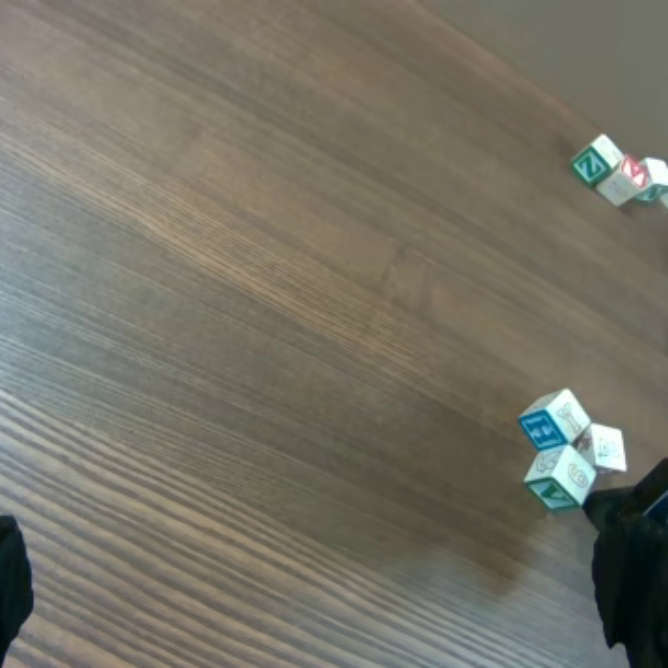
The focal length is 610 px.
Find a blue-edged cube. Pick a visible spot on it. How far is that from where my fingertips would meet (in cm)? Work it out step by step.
Where the fingertips would meet: pixel (317, 548), depth ≈ 9.5 cm
Blue-edged cube: pixel (563, 475), depth ≈ 39.0 cm
Forward = object depth − fingertip depth = 39.0 − 9.5 = 29.5 cm
Right of the fingertips ≈ 15.6 cm
Down from the fingertips ≈ 5.8 cm
Straight-line distance = √(forward² + right² + down²) = √(29.5² + 15.6² + 5.8²) = 33.9 cm
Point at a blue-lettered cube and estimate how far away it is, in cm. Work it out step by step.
Location: (553, 420)
Edges: (529, 438), (578, 404)
Size in pixels = √((578 − 529)² + (438 − 404)²) = 60 px
Actual size ≈ 4.0 cm
Depth = focal length × actual size ÷ size in pixels = 610 × 4.0 ÷ 60 = 40.7 cm
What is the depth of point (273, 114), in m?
0.443
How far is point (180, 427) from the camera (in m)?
0.329
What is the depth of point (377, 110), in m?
0.491
